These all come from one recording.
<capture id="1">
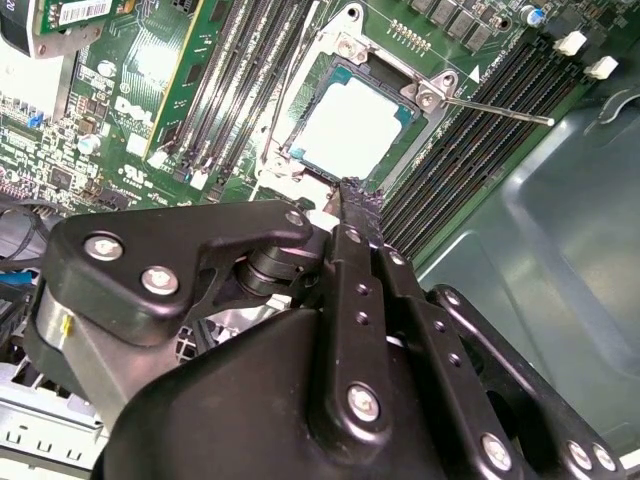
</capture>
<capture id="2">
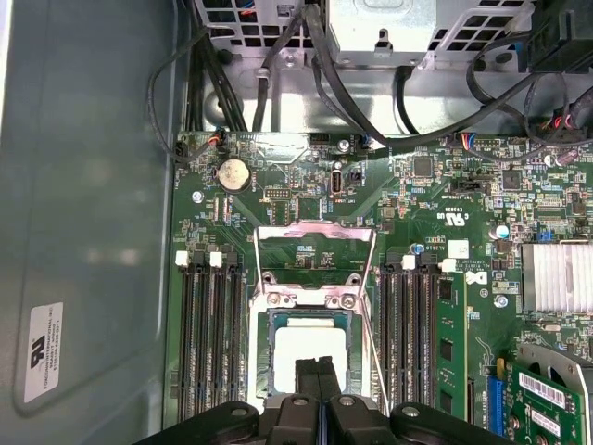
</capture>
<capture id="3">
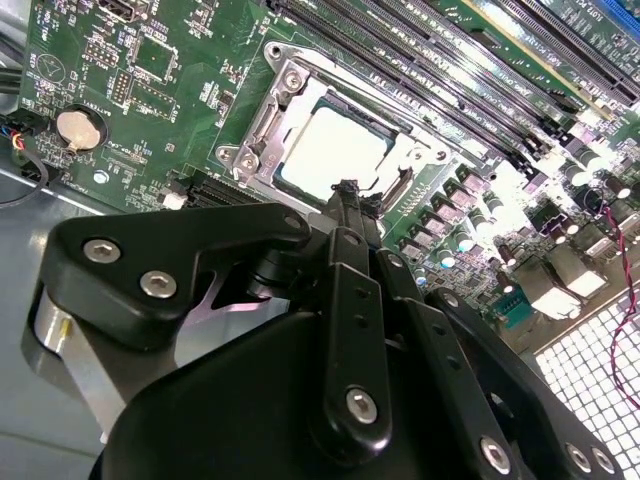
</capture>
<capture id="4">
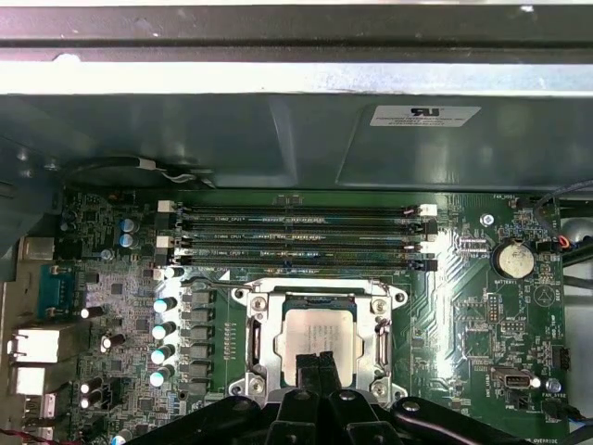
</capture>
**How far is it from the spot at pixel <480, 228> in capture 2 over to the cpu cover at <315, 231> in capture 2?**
roughly 10.7 cm

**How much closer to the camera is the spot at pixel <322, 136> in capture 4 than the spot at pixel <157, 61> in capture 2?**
8.1 cm

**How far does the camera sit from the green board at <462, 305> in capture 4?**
roughly 21.4 cm

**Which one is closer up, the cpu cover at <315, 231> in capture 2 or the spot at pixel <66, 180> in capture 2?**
the spot at pixel <66, 180> in capture 2

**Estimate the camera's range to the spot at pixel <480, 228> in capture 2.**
roughly 23.6 cm

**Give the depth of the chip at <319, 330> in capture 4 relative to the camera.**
roughly 20.7 cm

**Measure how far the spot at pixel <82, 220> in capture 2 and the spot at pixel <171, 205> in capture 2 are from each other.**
roughly 9.9 cm

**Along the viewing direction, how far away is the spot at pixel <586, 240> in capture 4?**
roughly 22.5 cm

